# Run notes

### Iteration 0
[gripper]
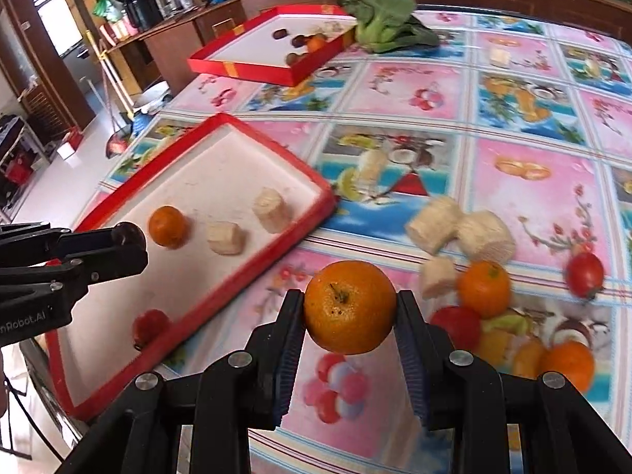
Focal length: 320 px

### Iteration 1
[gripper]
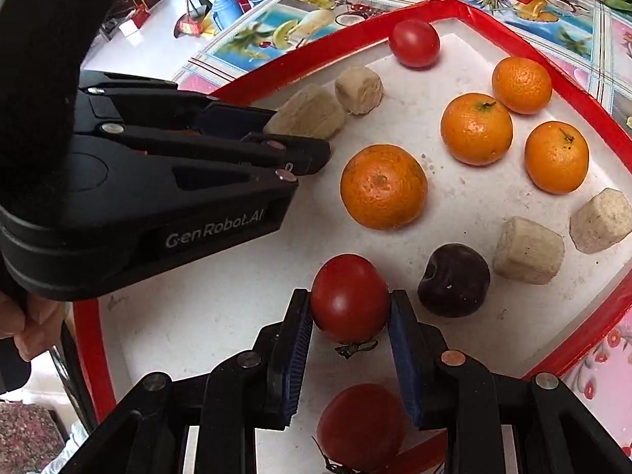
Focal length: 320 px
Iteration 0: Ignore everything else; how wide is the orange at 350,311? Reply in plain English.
3.2 cm
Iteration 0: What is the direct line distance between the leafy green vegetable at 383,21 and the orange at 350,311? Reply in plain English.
Roughly 41.8 cm.
